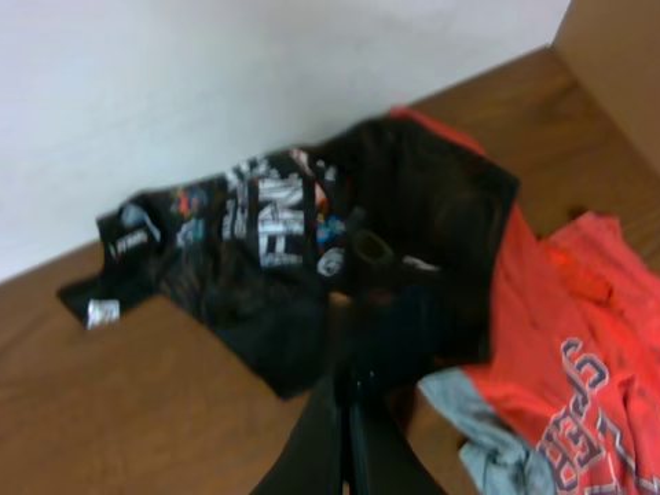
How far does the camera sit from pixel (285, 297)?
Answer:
Roughly 494 mm.
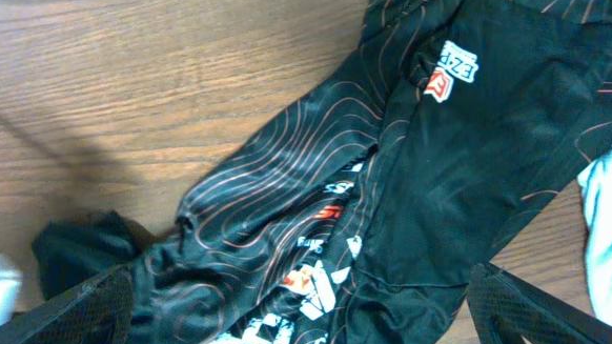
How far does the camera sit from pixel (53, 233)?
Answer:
Roughly 319 mm.
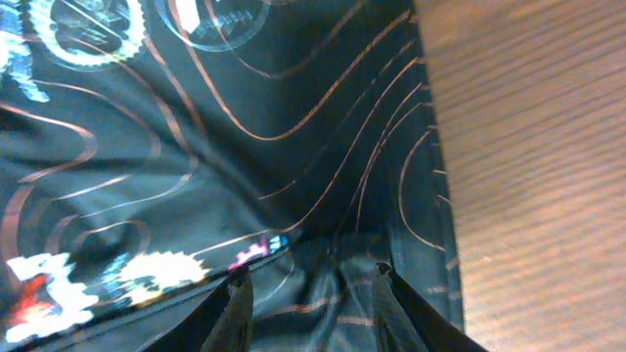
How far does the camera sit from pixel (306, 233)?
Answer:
Roughly 129 mm.
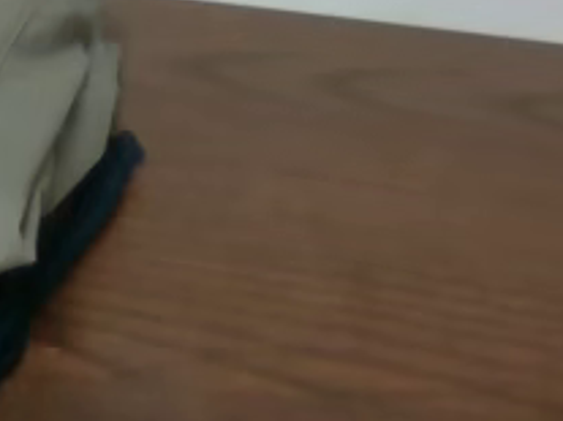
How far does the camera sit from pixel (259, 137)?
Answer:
Roughly 471 mm.
